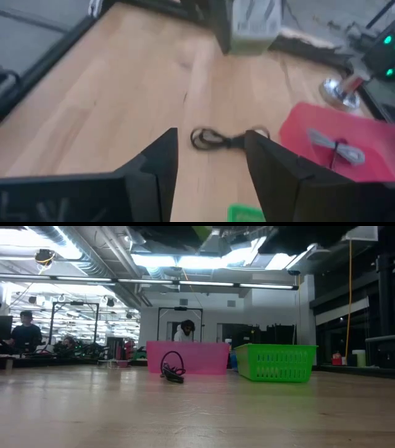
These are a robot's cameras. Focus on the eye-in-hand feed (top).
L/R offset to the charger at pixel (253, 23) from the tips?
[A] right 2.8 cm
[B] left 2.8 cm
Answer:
A
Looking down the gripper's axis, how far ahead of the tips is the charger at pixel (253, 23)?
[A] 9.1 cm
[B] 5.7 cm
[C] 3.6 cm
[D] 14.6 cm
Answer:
B
